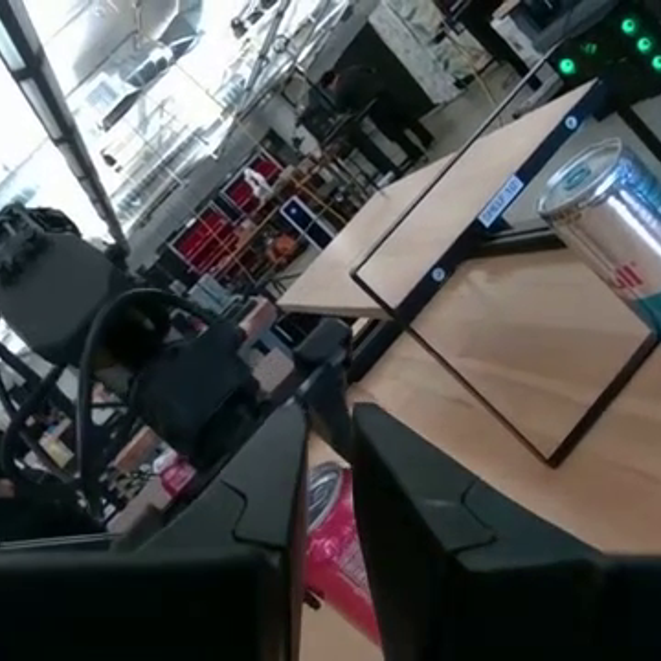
Measuring the gap starting at the blue-and-silver can located at [612, 210] and ending at the gripper, which direction would the ruler point, from the camera's view, right or left?
left

The gripper is over the red aluminium can located at [335, 575] and must go to the blue-and-silver can located at [612, 210]. Which way across the image should it move, left or right?
right

